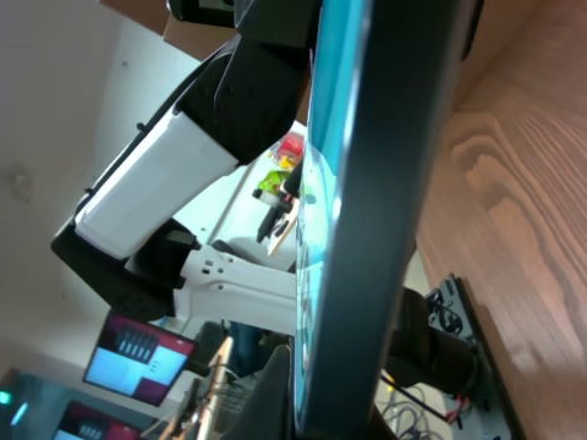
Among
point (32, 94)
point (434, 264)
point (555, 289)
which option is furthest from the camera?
point (32, 94)

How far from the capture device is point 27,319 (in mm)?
3434

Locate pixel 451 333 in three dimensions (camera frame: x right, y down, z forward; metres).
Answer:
(0.197, 0.140, 0.482)

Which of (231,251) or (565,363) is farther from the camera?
(231,251)

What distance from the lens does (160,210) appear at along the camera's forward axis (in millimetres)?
322

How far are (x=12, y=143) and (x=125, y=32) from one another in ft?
3.707

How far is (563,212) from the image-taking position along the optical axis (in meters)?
0.445

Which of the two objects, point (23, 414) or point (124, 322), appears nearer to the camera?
point (124, 322)

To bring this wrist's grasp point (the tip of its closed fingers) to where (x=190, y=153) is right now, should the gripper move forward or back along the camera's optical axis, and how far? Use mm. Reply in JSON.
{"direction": "forward", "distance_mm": 178}

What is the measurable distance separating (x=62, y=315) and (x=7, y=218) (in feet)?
3.056

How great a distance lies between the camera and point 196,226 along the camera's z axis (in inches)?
124.72

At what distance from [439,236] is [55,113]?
275.8 cm

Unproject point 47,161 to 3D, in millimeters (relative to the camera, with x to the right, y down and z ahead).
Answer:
(-1691, -400, 2796)

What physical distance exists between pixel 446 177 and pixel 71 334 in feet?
12.134

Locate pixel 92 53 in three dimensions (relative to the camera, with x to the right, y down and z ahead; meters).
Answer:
(-1.214, -1.012, 2.445)

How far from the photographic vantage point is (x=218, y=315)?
0.410m

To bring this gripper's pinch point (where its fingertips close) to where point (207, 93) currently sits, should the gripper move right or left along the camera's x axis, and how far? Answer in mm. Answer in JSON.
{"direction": "left", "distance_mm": 55}

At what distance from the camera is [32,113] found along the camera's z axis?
2636 mm

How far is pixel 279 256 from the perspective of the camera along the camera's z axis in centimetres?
311.5

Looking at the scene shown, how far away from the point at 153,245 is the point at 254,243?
2601mm

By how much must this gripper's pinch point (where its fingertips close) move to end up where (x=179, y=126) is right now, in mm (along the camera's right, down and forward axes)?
(-78, -95, 163)

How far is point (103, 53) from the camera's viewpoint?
8.028 ft

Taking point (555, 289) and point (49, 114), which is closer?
point (555, 289)

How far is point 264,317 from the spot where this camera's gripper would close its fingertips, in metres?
0.320

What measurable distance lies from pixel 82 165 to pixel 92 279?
2.765 metres

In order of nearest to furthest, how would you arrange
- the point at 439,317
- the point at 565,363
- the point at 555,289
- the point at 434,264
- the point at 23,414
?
the point at 565,363
the point at 555,289
the point at 439,317
the point at 434,264
the point at 23,414

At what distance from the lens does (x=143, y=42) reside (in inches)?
94.91
